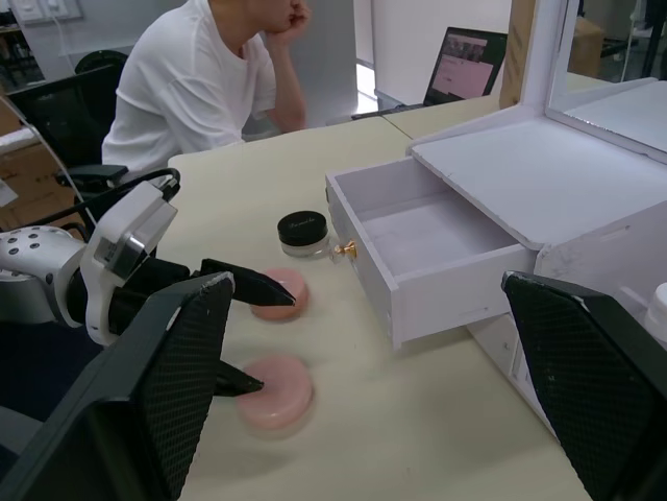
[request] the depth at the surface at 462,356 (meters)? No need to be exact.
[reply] 0.31m or so.
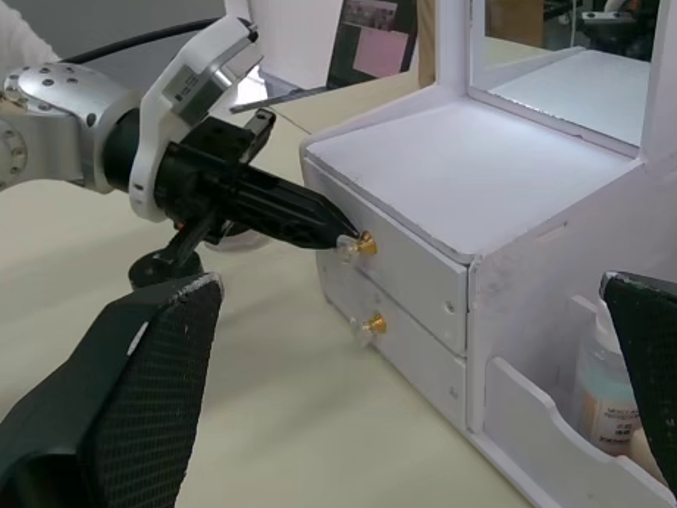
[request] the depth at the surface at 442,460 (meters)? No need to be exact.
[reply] 0.30m or so.
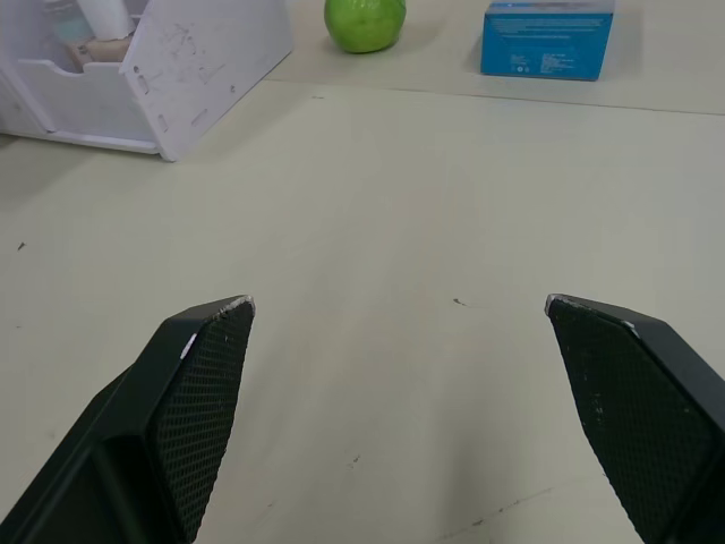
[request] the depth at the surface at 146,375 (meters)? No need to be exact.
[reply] 0.06m or so.
